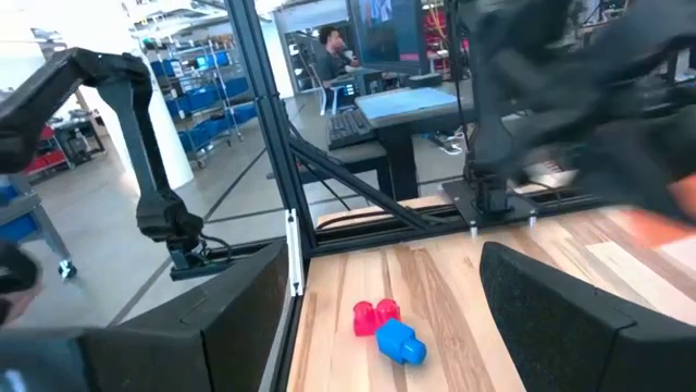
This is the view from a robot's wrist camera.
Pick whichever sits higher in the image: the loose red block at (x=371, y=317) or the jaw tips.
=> the jaw tips
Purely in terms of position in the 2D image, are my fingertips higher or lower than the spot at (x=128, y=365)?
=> higher
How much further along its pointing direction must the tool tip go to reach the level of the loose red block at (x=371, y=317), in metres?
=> around 0.28 metres
